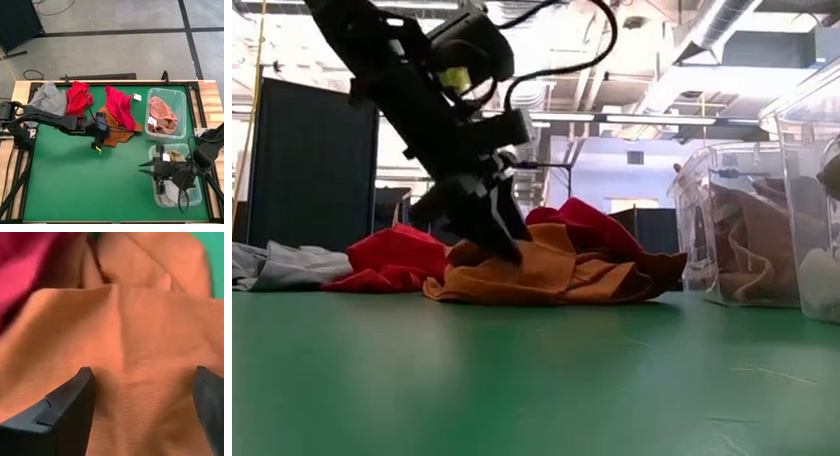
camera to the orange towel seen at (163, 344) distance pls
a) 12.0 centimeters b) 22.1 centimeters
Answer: a)
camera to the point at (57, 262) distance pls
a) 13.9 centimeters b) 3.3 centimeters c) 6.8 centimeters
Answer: a)
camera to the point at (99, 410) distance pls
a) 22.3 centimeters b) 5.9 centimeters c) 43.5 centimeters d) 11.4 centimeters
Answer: d)
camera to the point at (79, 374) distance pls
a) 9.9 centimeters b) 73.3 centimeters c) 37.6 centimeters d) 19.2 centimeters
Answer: a)
